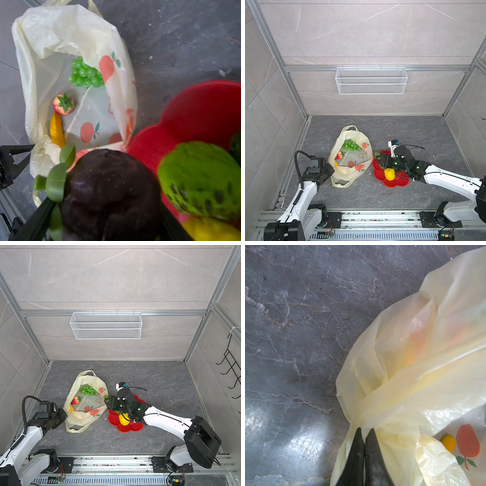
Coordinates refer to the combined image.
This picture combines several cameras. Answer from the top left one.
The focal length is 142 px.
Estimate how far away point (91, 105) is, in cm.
33.2
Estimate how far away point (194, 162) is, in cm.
12.6
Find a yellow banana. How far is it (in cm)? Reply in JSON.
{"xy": [56, 130], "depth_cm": 35.1}
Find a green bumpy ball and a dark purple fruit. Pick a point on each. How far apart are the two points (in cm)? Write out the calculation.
Green bumpy ball: at (201, 178), depth ≈ 11.7 cm
Dark purple fruit: at (112, 187), depth ≈ 6.8 cm
Offset across the image ≈ 7.9 cm
Depth offset = 11.7 - 6.8 = 4.9 cm
Straight-line distance = sqrt(offset across the image^2 + depth offset^2) = sqrt(7.9^2 + 4.9^2) = 9.3 cm
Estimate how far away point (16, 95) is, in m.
0.602
